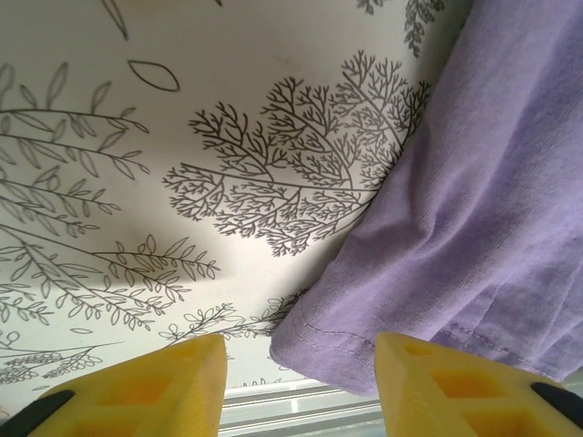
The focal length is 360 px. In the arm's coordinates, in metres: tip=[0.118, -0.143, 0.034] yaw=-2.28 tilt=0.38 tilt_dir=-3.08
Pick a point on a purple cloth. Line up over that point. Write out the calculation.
Purple cloth: pixel (462, 259)
Where the gripper would land: (278, 275)
Offset right in the picture ≈ 0.058 m
Offset up in the picture ≈ 0.003 m
Picture right, in the arm's axes = (cos(yaw), sin(yaw)) = (cos(-2.28), sin(-2.28)) = (-0.651, -0.759)
Picture up, in the arm's axes = (-sin(yaw), cos(yaw)) = (0.759, -0.651)
Move = offset right × picture right + offset up × picture up = 0.058 × (-0.651, -0.759) + 0.003 × (0.759, -0.651) = (-0.035, -0.046) m
Goal = tip + move = (0.118, -0.143) + (-0.035, -0.046) = (0.083, -0.189) m
Distance to move = √((-0.035)² + (-0.046)²) = 0.058 m
Already lined up (within 0.02 m)? 0.058 ≥ 0.02, so no
